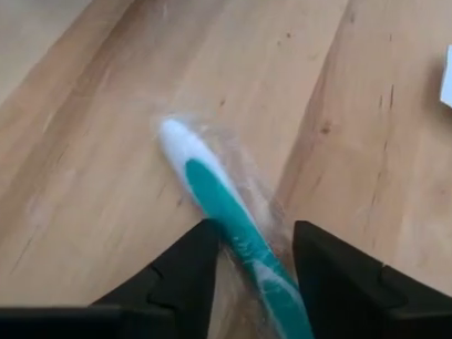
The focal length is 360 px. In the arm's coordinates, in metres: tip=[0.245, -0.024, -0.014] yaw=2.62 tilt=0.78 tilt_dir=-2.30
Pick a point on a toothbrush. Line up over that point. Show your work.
Toothbrush: at (226, 214)
Where the gripper would land: (256, 239)
Offset right in the image ≈ -0.010 m
Offset up in the image ≈ 0.006 m
Image right, in the arm's axes = (cos(yaw), sin(yaw)) = (cos(2.62), sin(2.62)) = (-0.867, 0.498)
Image up, in the arm's axes = (-sin(yaw), cos(yaw)) = (-0.498, -0.867)
Move = offset right * image right + offset up * image up = -0.010 * (-0.867, 0.498) + 0.006 * (-0.498, -0.867) = (0.006, -0.010) m
Goal = tip + move = (0.245, -0.024) + (0.006, -0.010) = (0.251, -0.034) m
Length of the move = sqrt(0.006^2 + (-0.010)^2) = 0.012 m
Already lined up (within 0.02 m)? 0.012 < 0.02, so yes
